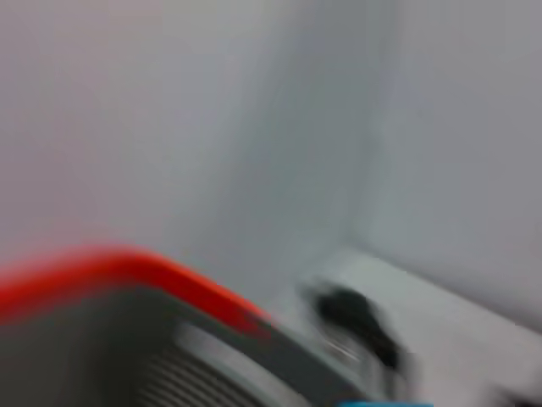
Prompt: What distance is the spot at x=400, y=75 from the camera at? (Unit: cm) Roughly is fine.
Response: around 83 cm

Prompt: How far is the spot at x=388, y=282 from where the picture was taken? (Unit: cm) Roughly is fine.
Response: around 86 cm

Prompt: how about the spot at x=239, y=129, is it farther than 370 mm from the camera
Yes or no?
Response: yes

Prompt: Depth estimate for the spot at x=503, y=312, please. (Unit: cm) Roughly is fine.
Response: around 85 cm

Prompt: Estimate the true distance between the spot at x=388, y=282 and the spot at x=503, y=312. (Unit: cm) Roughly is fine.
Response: around 19 cm

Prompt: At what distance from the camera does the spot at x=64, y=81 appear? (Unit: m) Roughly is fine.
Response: around 0.35 m

